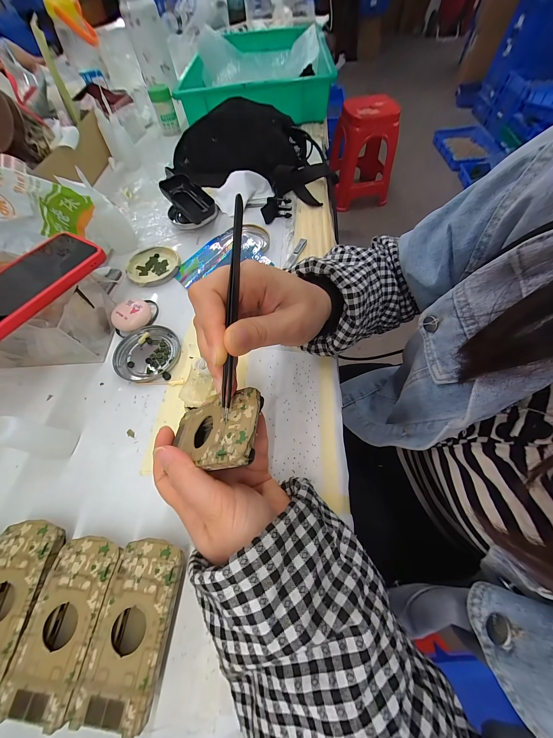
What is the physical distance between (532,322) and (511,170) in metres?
0.140

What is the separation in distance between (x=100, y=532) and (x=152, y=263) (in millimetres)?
363

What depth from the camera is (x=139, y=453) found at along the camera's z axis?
0.252 meters

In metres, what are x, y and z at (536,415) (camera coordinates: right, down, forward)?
(0.172, 0.031, 0.161)

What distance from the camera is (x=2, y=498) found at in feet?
0.783

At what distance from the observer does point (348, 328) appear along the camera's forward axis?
0.227 m

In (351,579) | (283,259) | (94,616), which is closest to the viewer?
(351,579)

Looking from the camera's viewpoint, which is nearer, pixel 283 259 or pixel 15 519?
pixel 15 519

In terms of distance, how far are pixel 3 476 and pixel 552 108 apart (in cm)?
306.6

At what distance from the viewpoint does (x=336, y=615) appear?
4.84 inches

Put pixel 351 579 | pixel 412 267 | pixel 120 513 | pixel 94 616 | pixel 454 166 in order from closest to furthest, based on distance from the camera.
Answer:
pixel 351 579
pixel 94 616
pixel 120 513
pixel 412 267
pixel 454 166

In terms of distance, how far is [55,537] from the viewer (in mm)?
205

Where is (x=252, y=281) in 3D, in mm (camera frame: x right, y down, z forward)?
(-15, -55, 153)

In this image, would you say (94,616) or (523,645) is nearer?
(523,645)

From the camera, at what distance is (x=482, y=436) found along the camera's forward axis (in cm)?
19.4

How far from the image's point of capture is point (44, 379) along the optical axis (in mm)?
300

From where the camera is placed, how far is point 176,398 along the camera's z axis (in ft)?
0.918

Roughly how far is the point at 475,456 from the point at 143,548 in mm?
279

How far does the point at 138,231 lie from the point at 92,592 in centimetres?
49.7

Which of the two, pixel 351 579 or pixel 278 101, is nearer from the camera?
pixel 351 579

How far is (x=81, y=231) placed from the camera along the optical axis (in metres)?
0.370

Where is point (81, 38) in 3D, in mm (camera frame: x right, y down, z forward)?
(-639, -1084, 798)

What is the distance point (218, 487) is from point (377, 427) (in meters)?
0.287
